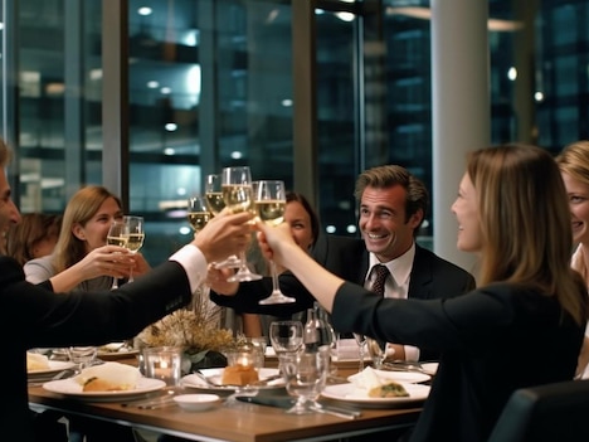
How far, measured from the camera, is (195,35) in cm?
644

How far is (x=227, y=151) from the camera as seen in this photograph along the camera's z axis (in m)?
6.56

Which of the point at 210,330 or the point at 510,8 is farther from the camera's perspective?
the point at 510,8

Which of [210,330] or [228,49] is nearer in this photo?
[210,330]

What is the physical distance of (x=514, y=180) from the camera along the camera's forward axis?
2285 millimetres

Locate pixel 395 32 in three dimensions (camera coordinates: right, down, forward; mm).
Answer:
(677, -1263, 6888)

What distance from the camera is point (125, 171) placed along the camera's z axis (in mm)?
5388

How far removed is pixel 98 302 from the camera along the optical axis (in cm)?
248

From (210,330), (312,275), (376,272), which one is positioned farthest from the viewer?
(376,272)

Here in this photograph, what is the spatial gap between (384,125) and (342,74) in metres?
0.44

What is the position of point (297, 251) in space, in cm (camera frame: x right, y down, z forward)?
(1, 7, 250)

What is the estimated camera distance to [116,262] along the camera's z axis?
11.1 feet

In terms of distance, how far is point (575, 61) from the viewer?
227 inches

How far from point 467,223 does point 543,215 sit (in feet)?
0.62

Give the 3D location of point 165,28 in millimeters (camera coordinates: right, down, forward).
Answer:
(-793, -1183, 6289)

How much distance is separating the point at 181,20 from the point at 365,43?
1307 millimetres

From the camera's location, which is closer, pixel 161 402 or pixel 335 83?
pixel 161 402

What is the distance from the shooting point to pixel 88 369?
2.88 m

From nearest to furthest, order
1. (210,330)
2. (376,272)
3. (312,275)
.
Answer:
(312,275) < (210,330) < (376,272)

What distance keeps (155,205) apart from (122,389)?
344 centimetres

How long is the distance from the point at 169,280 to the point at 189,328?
1.83 ft

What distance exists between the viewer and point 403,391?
2639mm

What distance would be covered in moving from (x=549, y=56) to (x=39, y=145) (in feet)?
9.94
